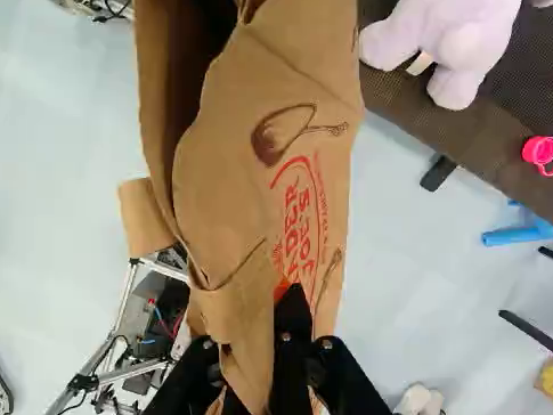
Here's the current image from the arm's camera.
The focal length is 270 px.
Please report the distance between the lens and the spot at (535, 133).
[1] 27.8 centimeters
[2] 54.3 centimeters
2
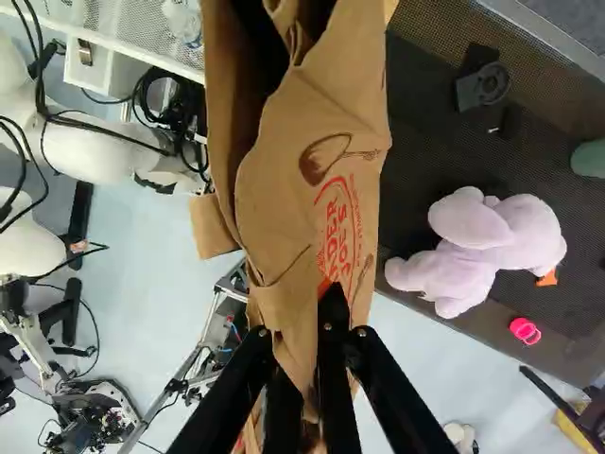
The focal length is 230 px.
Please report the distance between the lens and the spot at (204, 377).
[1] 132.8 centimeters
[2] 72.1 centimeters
2
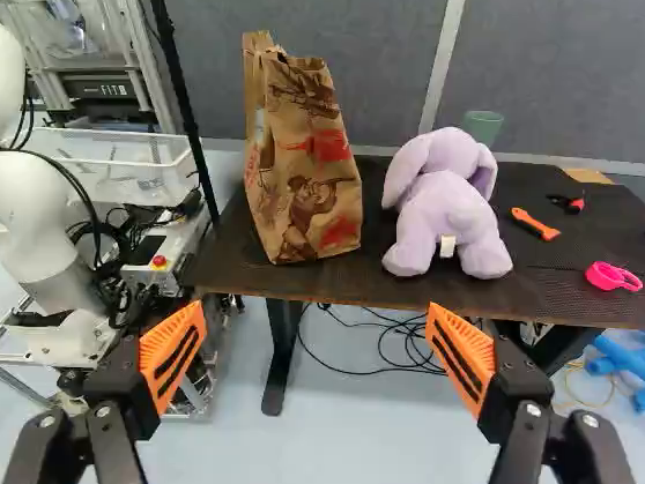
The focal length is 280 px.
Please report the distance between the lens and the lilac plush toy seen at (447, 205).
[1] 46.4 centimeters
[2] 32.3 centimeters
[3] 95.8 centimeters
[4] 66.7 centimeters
1
